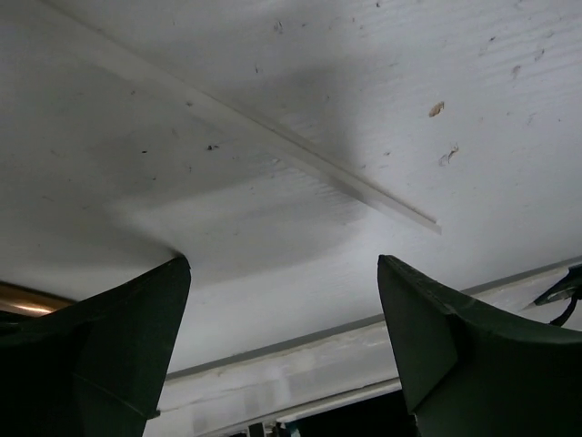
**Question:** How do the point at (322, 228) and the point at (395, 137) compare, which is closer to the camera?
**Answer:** The point at (395, 137) is nearer.

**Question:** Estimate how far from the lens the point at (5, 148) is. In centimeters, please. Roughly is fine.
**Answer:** 8 centimetres from the camera.

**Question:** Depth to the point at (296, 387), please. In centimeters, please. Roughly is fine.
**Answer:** I'd say 46 centimetres.

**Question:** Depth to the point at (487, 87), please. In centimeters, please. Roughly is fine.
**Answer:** Close to 10 centimetres.

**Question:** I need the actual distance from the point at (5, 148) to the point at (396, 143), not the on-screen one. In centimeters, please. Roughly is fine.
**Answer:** Straight line: 11 centimetres.

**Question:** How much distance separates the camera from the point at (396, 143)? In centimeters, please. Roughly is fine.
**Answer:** I'd say 12 centimetres.

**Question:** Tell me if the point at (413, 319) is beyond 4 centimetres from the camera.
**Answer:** yes

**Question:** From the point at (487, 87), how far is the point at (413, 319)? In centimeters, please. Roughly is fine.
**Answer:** About 7 centimetres, straight-line.

